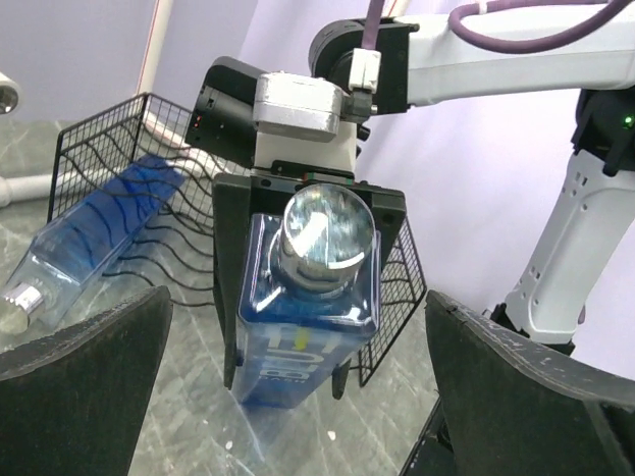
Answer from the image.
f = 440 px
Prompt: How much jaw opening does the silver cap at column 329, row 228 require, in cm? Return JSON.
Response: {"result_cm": 3.5}

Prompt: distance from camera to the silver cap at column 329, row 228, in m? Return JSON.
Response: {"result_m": 0.168}

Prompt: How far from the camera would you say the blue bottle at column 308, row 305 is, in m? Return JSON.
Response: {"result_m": 0.186}

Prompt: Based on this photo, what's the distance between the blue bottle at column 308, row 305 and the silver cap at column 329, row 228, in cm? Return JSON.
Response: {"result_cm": 3.7}

